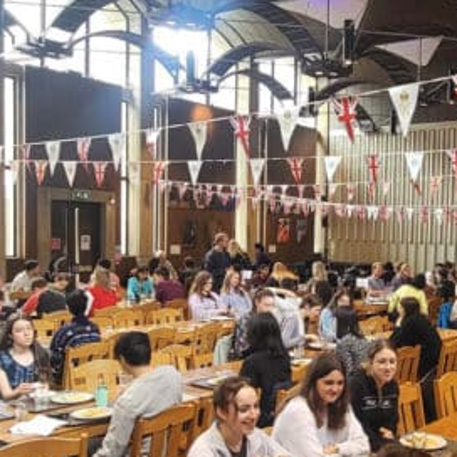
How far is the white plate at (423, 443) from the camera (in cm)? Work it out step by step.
Opposite edges: (400, 437), (447, 446)
True span ≈ 25.7 cm
Span in the image = √((447 − 400)² + (446 − 437)²) = 48 px
Focal length ≈ 680 px
Distance from the camera = focal length × true span / span in the image = 680 × 25.7 / 48 = 364.1 cm
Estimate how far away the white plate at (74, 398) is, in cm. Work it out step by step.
Opposite edges: (49, 398), (94, 398)
True span ≈ 29.7 cm
Span in the image = 94 − 49 = 45 px
Distance from the camera = focal length × true span / span in the image = 680 × 29.7 / 45 = 448.8 cm
